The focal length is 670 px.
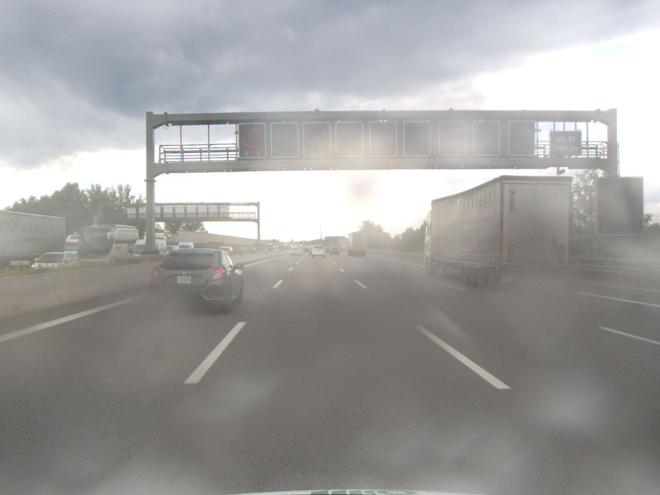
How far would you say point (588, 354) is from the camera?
384 inches

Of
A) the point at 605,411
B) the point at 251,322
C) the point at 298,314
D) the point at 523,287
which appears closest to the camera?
the point at 605,411

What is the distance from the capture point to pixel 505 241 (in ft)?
75.2

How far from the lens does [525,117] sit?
36446mm

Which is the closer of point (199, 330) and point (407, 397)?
point (407, 397)

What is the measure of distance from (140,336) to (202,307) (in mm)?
1848

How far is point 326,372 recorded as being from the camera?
26.9 ft

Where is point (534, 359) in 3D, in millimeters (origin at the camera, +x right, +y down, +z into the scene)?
(2851, 1482, 9292)

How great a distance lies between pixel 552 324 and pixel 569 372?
18.8ft

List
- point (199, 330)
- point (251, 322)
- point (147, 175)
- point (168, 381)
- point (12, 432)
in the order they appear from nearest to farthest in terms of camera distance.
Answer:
point (12, 432), point (168, 381), point (199, 330), point (251, 322), point (147, 175)

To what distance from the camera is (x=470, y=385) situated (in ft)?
24.8

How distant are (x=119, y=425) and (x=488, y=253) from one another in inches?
840

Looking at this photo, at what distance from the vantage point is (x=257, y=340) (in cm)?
1103

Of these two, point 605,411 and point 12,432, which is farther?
point 605,411

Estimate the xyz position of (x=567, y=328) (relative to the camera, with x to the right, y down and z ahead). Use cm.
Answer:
(470, 153, 1321)

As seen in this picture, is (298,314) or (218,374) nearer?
(218,374)

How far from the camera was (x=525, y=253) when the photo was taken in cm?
2249

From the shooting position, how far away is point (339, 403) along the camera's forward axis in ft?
21.8

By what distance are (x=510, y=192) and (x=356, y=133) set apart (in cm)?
1486

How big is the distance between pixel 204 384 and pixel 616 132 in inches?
1362

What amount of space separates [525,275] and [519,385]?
1593 cm

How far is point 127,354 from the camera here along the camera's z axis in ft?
31.0

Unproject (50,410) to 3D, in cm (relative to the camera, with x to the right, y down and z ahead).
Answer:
(-263, 146, 628)
